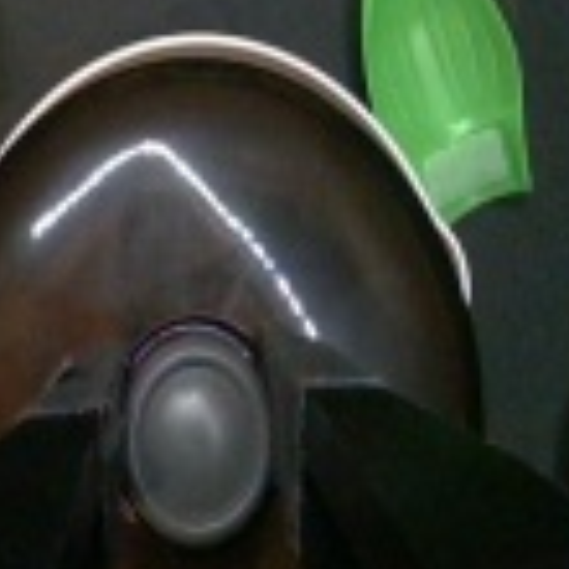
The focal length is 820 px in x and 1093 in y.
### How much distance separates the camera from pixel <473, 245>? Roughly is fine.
0.22 m.

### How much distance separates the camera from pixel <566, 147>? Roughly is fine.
0.22 m.

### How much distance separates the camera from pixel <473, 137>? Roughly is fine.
0.22 m.

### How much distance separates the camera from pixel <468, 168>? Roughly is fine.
0.22 m.

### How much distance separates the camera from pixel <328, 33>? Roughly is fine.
0.21 m.

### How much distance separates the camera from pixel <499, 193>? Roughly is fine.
0.22 m.

